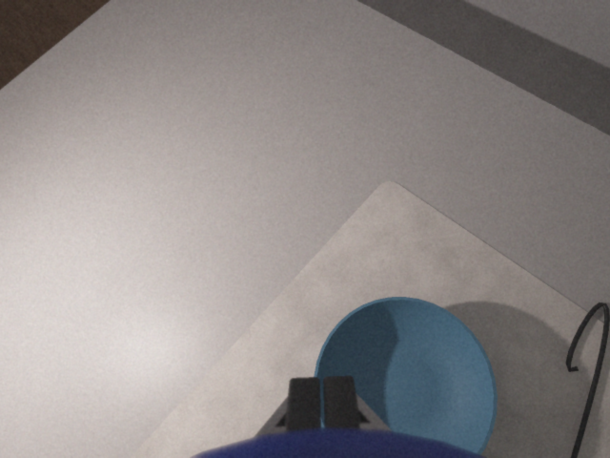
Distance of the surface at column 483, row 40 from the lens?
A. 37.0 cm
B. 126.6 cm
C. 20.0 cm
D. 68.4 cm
D
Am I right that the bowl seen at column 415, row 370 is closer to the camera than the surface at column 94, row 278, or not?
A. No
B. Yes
B
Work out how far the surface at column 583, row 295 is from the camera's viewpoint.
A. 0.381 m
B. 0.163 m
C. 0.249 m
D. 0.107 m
A
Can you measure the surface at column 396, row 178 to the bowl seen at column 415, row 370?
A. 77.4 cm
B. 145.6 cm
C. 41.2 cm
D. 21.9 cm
D
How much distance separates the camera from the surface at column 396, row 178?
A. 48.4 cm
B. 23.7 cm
A
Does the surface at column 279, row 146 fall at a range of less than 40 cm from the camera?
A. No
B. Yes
A
